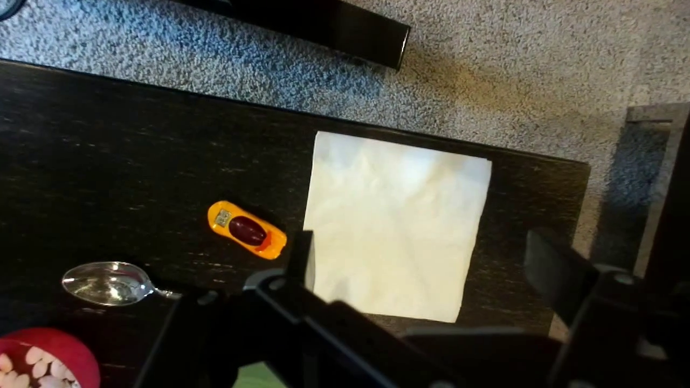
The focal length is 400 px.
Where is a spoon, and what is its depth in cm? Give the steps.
Pixel: (110, 283)
Edge pixels: (121, 262), (121, 306)
Size in pixels = 306 − 262 = 44 px
Real size ≈ 4.1 cm
Depth = focal length × real size ÷ size in pixels = 400 × 4.1 ÷ 44 = 37.3 cm
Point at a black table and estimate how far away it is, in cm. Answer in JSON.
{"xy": [134, 161], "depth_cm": 35.1}
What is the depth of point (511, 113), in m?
0.792
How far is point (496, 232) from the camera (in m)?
0.378
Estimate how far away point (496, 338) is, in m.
0.095
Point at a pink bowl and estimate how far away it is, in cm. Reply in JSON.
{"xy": [59, 361], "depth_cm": 37.2}
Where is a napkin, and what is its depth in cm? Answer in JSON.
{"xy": [396, 227], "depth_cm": 37.3}
